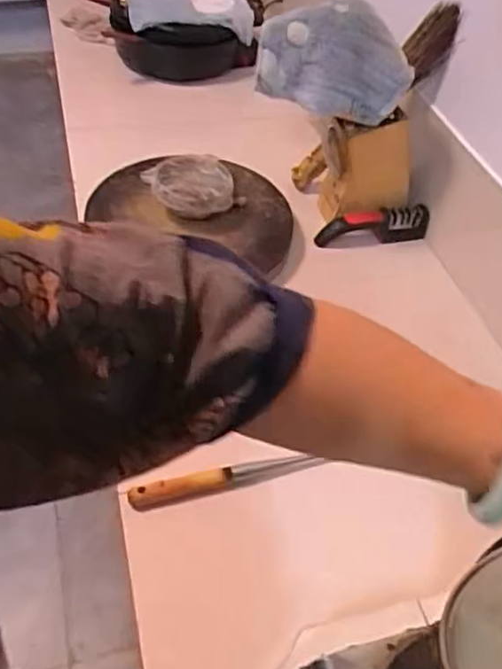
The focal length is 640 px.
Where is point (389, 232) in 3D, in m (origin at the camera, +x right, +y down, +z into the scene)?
(0.240, -0.176, 1.099)

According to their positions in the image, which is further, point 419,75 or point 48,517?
point 48,517

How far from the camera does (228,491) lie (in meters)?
0.788

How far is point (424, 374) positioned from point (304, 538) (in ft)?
1.682

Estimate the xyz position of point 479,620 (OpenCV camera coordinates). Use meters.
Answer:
(0.180, 0.225, 0.527)

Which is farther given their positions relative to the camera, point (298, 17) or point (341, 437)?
point (298, 17)

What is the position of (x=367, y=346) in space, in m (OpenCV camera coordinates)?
(0.059, 0.006, 0.329)

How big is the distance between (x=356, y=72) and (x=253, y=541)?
0.644 metres

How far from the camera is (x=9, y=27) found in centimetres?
211.4

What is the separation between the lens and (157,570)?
2.428 ft

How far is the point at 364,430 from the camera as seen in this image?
1.074 ft

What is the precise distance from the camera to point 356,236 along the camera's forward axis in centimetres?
110.9

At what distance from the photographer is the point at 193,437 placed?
12.71 inches

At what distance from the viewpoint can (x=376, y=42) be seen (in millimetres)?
881

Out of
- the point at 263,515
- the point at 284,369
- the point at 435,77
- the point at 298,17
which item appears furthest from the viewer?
the point at 435,77

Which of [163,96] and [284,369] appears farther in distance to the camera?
[163,96]

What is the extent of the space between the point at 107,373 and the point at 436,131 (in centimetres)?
92.8

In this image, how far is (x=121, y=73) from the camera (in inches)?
55.57

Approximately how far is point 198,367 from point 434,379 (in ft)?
0.387

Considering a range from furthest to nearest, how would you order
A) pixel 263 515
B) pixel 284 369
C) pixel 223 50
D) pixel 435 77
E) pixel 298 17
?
pixel 223 50 > pixel 435 77 > pixel 298 17 > pixel 263 515 > pixel 284 369

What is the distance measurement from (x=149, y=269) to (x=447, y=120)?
87.1cm

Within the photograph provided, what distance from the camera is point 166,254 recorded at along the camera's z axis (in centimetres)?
32.0

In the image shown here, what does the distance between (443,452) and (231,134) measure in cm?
115.1
